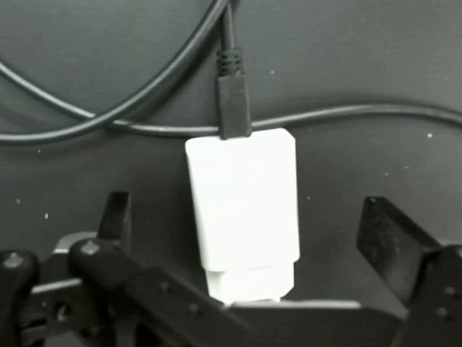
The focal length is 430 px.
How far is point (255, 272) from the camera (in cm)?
17.1
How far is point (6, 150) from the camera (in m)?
0.18
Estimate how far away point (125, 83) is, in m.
0.17
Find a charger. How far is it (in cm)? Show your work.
Position in the image: (243, 206)
Opposite edges: (196, 224), (298, 212)
Apparent span = sqrt((298 - 196)^2 + (224 - 212)^2) = 103 px
Physical span: about 3.9 cm
Distance from the camera = focal length * physical span / apparent span = 430 * 3.9 / 103 = 16.3 cm
